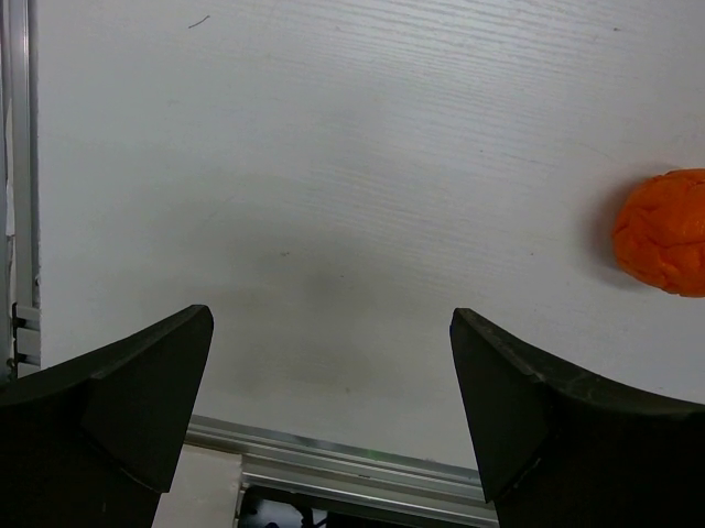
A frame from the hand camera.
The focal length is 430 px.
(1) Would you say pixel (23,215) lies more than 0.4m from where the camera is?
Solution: No
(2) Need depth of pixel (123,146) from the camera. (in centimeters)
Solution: Depth: 25.1cm.
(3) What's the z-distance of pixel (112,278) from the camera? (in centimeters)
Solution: Close to 27.8cm.
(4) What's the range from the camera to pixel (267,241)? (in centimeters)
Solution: It's roughly 26.7cm from the lens.
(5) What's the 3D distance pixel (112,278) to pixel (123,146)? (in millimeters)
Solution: 85mm or so.
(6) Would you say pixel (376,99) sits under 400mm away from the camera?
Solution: Yes
